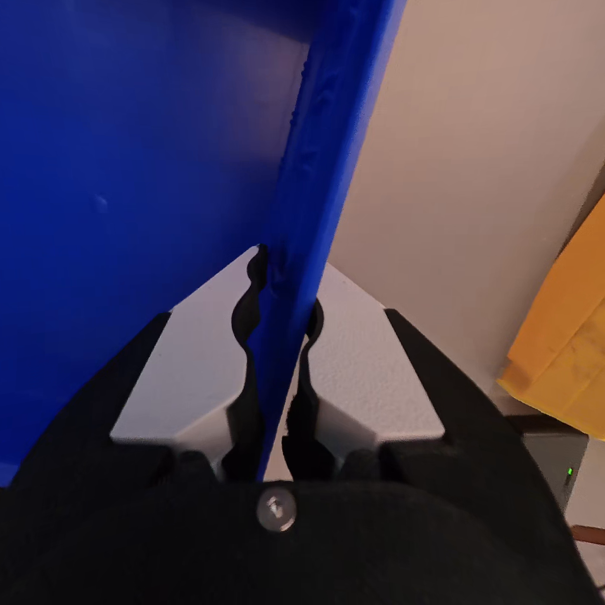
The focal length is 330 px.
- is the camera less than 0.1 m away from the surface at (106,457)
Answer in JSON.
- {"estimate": true}
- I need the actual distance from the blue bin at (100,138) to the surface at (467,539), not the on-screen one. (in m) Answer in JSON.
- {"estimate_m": 0.205}
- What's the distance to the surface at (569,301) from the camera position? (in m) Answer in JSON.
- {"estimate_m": 0.227}
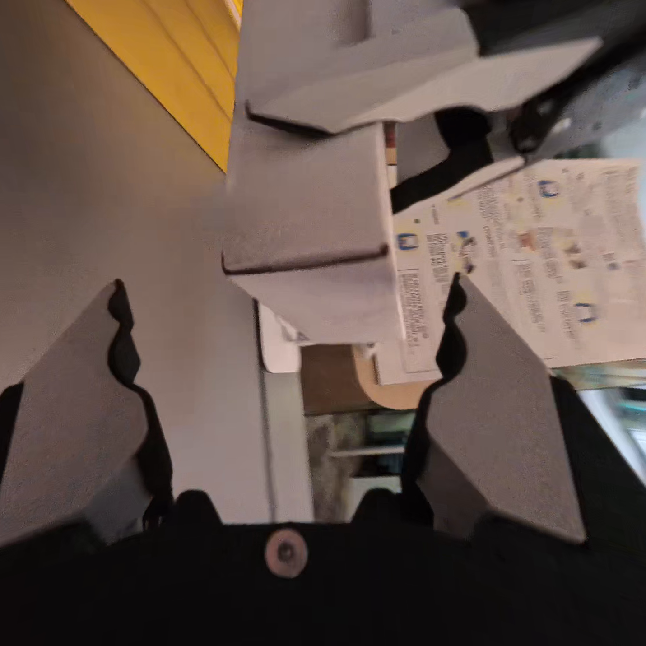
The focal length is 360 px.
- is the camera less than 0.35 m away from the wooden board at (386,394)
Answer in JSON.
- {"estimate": false}
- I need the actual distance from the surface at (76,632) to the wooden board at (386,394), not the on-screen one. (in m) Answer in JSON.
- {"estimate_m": 0.411}
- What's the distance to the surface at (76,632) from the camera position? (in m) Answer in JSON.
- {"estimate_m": 0.043}
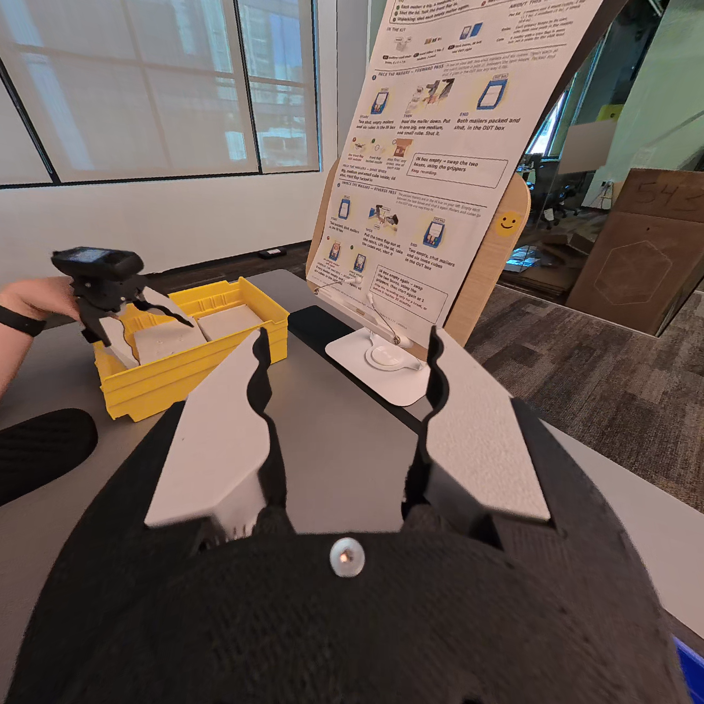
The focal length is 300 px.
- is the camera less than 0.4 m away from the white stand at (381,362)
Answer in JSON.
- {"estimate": false}
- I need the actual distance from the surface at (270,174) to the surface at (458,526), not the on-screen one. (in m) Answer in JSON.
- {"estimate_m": 3.527}
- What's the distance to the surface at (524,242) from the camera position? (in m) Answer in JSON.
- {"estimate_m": 3.847}
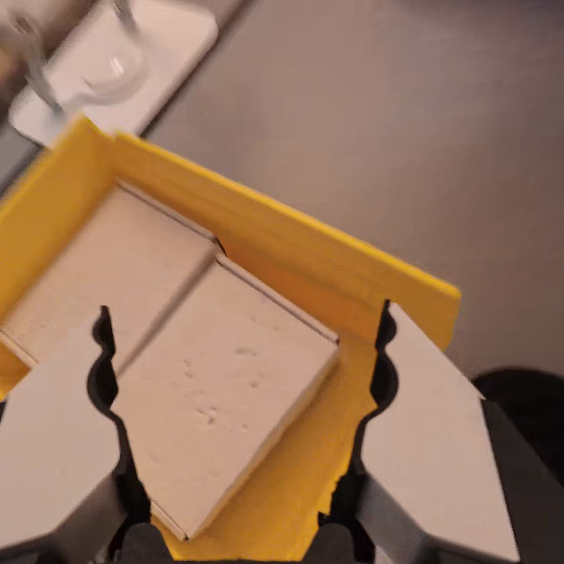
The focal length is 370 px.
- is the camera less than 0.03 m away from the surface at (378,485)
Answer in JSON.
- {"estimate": false}
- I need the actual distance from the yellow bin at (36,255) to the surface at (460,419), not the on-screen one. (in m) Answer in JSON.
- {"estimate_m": 0.305}
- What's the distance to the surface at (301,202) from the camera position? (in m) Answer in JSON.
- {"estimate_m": 0.346}
